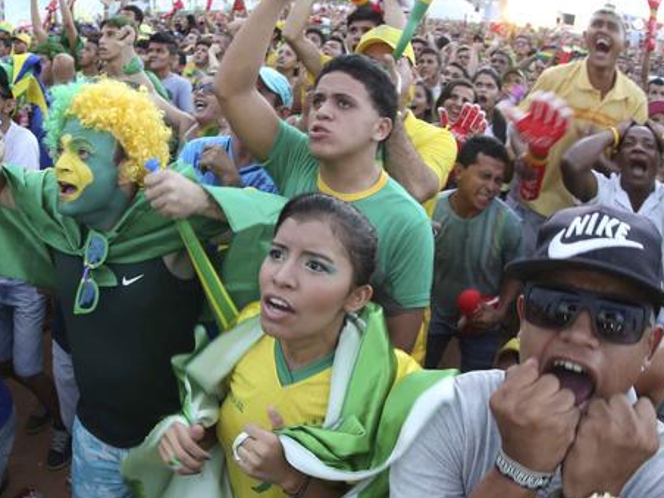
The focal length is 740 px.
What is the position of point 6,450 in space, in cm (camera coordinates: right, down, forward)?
(-137, 85, 304)

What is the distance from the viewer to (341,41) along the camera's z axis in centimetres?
806

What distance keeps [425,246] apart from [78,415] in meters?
1.50

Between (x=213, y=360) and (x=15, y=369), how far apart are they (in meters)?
2.51

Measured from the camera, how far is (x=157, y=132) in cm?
271

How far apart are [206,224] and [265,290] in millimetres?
586

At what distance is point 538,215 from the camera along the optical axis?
457cm

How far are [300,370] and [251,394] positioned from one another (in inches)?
6.3

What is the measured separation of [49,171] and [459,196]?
2.16 meters

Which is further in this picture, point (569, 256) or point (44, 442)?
point (44, 442)

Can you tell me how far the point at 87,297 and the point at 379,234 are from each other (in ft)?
3.54

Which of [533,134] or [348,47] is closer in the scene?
[533,134]

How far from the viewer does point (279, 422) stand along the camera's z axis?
207 centimetres

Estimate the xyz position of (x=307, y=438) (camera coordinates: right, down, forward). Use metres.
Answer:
(-0.06, 0.47, 1.84)

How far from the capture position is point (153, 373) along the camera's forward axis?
2.67 metres

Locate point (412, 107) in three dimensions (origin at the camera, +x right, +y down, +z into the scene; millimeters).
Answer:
(593, -1063, 5651)

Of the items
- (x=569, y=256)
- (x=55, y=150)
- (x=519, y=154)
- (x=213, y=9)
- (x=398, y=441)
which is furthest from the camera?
(x=213, y=9)

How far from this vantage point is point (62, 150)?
103 inches

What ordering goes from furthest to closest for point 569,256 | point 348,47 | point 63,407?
point 348,47, point 63,407, point 569,256

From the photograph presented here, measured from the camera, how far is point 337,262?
2.02 m

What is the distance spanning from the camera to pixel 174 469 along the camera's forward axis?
6.95 feet

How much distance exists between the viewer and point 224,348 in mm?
2226

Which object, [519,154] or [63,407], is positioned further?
[519,154]
